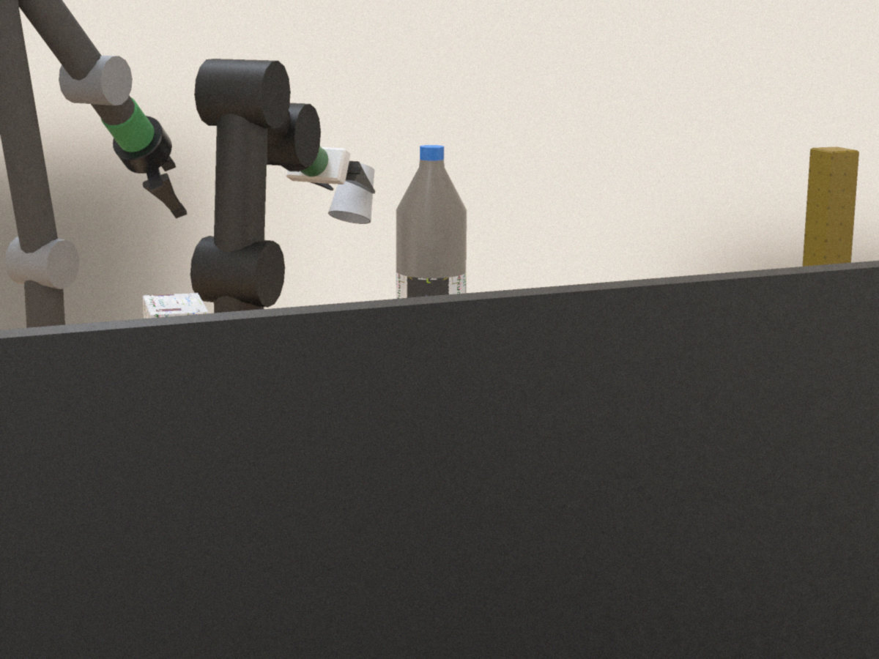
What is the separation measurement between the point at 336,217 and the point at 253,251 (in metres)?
0.449

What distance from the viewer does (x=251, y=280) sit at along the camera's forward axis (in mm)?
2042

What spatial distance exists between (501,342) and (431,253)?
88.0cm

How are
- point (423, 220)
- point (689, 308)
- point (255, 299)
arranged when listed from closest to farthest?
1. point (689, 308)
2. point (423, 220)
3. point (255, 299)

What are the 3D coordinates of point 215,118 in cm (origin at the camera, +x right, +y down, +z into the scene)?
(-30.8, -29.0, 205.4)

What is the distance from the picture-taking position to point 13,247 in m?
1.931

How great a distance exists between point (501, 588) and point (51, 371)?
33.1cm

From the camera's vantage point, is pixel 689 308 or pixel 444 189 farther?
pixel 444 189

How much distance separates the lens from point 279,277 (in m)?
2.110

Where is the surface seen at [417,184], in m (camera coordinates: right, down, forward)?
(-0.026, -0.177, 1.817)

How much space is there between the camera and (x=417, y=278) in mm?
1823

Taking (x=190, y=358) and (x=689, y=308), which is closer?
(x=190, y=358)

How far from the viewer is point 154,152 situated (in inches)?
80.71

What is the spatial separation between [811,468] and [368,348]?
0.353 metres

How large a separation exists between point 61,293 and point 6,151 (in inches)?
7.84

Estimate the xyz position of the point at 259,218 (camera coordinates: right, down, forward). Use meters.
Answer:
(-0.250, -0.154, 2.070)

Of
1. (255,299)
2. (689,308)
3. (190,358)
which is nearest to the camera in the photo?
(190,358)

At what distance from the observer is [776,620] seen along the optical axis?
107.6 centimetres

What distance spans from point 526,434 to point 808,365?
21.9cm

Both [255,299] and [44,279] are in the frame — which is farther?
[255,299]

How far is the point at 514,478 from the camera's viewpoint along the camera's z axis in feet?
3.167

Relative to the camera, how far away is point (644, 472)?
100.4cm

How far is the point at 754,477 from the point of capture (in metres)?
1.040
